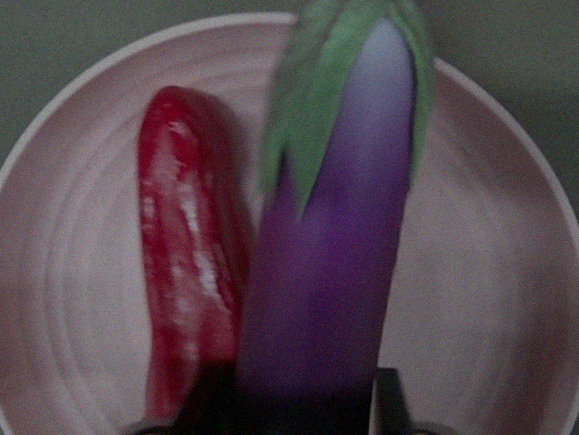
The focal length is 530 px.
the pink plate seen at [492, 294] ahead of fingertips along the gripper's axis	17 mm
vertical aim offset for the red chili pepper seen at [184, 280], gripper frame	44 mm up
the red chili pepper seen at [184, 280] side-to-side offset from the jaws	33 mm to the left
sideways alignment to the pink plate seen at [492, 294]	64 mm to the right
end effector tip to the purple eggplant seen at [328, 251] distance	72 mm
